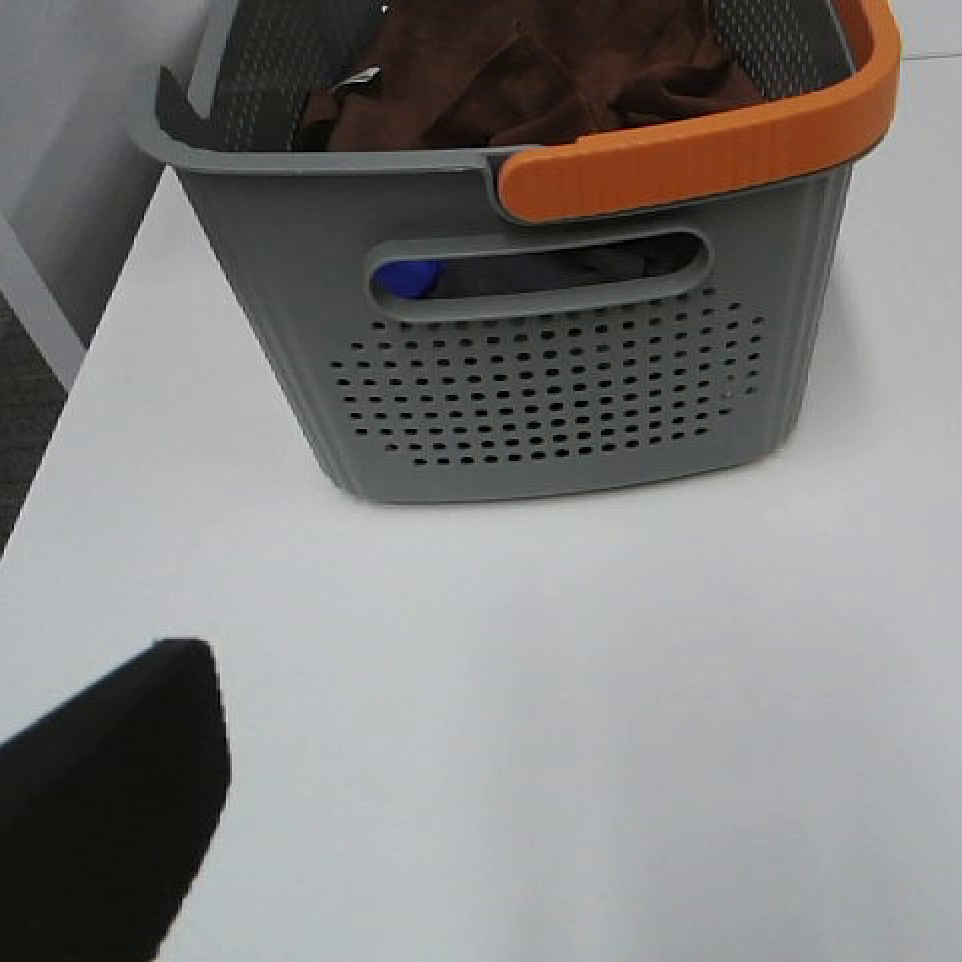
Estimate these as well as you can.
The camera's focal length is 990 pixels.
Side of the gripper the blue cloth seen at (411, 279) is on (as seen in the image): left
Between the basket seen at (548, 381) and the dark reddish-brown towel seen at (538, 75), the object the gripper's fingertips would have to travel farther to reach is the dark reddish-brown towel.
The way the dark reddish-brown towel seen at (538, 75) must go, vertically in the frame, to land at the blue cloth seen at (411, 279) is down.
